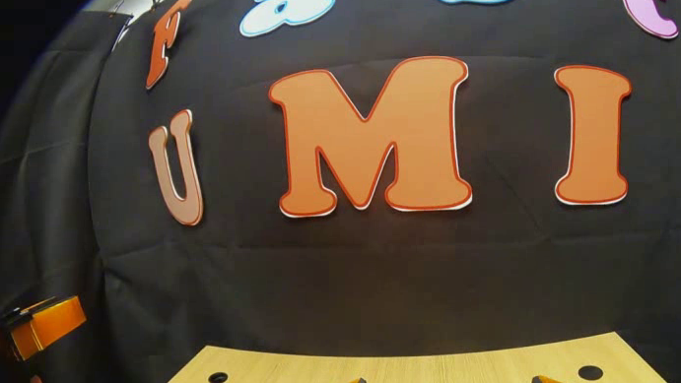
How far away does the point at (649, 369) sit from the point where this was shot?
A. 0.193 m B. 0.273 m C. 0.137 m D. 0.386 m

B

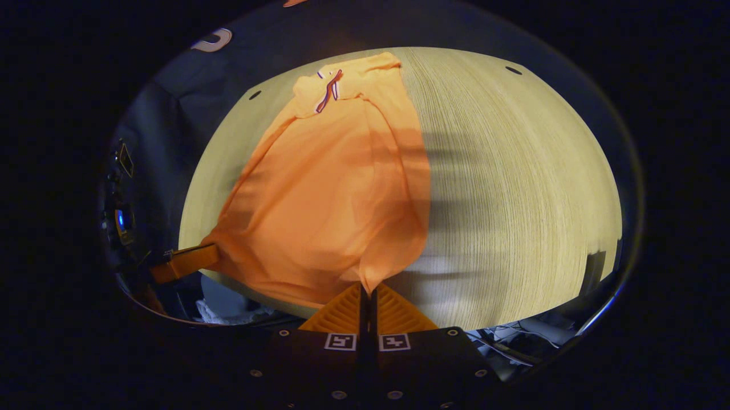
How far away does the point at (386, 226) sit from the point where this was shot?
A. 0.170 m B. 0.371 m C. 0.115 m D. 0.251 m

A

